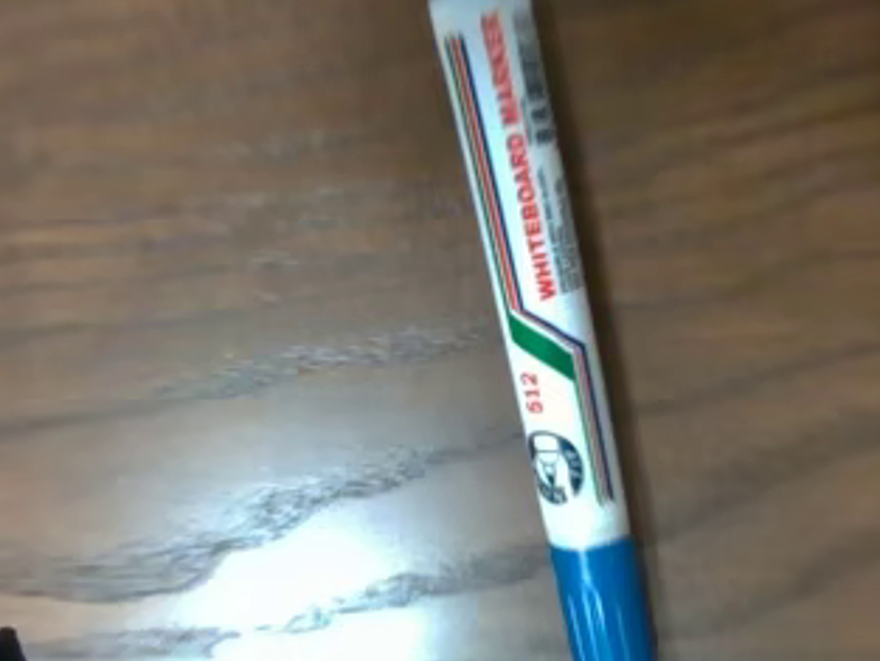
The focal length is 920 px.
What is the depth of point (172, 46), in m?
0.159
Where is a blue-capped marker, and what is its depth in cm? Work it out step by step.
Position in the image: (482, 9)
Edge pixels: (507, 346), (592, 327)
Span in pixels = sqrt((592 - 507)^2 + (346 - 327)^2) = 87 px
Real span: about 1.4 cm
Distance from the camera = focal length * real span / span in pixels = 920 * 1.4 / 87 = 14.8 cm
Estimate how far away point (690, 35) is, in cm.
15.0
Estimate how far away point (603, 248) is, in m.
0.160
